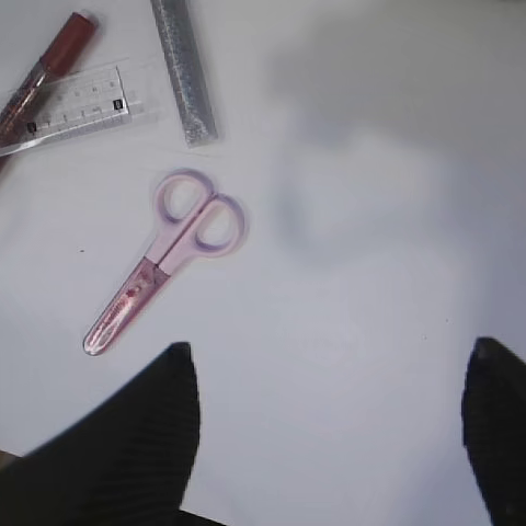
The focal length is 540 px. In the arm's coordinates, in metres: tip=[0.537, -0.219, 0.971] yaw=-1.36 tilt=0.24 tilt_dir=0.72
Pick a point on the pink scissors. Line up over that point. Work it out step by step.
Pink scissors: at (179, 243)
Where the gripper would land: (360, 219)
Gap right in the image ≈ -0.101 m
Gap up in the image ≈ -0.014 m
Image right, in the arm's axes = (cos(yaw), sin(yaw)) = (cos(-1.36), sin(-1.36)) = (0.209, -0.978)
Image up, in the arm's axes = (-sin(yaw), cos(yaw)) = (0.978, 0.209)
Move = gap right × image right + gap up × image up = -0.101 × (0.209, -0.978) + (-0.014) × (0.978, 0.209) = (-0.035, 0.096) m
New position = tip + move = (0.537, -0.219) + (-0.035, 0.096) = (0.502, -0.123) m
Distance to move = √((-0.035)² + 0.096²) = 0.102 m
Already lined up (within 0.02 m)? 0.102 ≥ 0.02, so no
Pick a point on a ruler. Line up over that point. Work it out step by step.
Ruler: at (88, 103)
Where the gripper would land: (360, 219)
Gap right in the image ≈ -0.145 m
Gap up in the image ≈ 0.061 m
Image right, in the arm's axes = (cos(yaw), sin(yaw)) = (cos(-1.36), sin(-1.36)) = (0.209, -0.978)
Image up, in the arm's axes = (-sin(yaw), cos(yaw)) = (0.978, 0.209)
Move = gap right × image right + gap up × image up = -0.145 × (0.209, -0.978) + 0.061 × (0.978, 0.209) = (0.029, 0.155) m
New position = tip + move = (0.537, -0.219) + (0.029, 0.155) = (0.566, -0.064) m
Distance to move = √(0.029² + 0.155²) = 0.158 m
Already lined up (within 0.02 m)? 0.158 ≥ 0.02, so no
